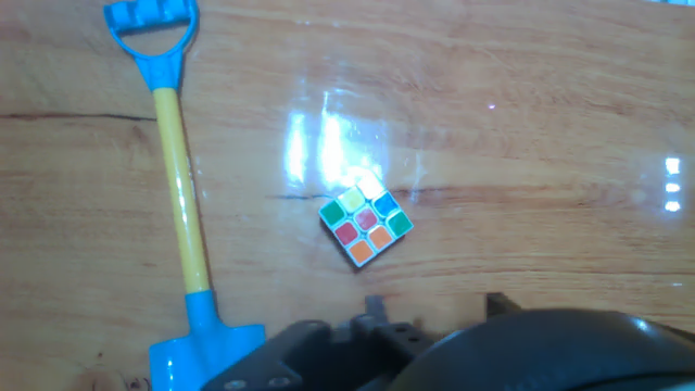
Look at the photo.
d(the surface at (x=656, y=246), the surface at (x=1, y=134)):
0.594 m
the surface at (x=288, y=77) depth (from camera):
0.446 m
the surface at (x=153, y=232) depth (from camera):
0.433 m
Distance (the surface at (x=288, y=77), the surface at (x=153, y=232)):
0.183 m
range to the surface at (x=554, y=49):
0.458 m
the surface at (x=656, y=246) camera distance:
0.449 m
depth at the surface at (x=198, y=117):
0.441 m
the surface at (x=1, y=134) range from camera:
0.432 m
